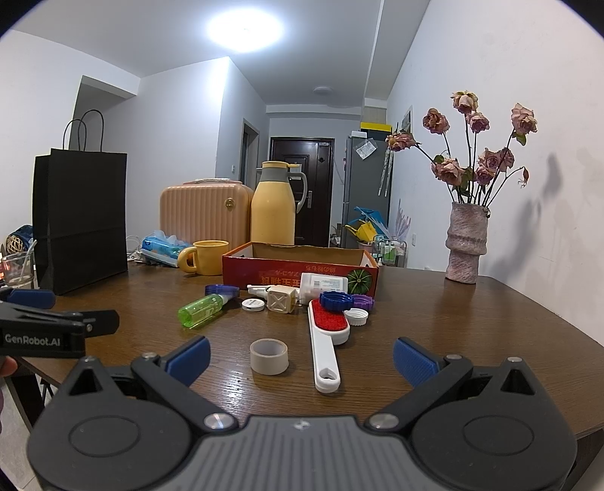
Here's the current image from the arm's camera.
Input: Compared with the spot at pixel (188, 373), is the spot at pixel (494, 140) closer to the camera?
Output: no
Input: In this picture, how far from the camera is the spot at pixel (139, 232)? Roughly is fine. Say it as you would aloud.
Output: one hundred twenty-four inches
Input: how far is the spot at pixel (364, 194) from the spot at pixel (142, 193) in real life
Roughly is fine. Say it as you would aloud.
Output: one hundred eight inches
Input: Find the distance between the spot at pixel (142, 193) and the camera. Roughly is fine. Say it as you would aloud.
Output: one hundred nineteen inches
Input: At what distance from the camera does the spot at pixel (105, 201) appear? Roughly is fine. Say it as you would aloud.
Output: twenty-two inches
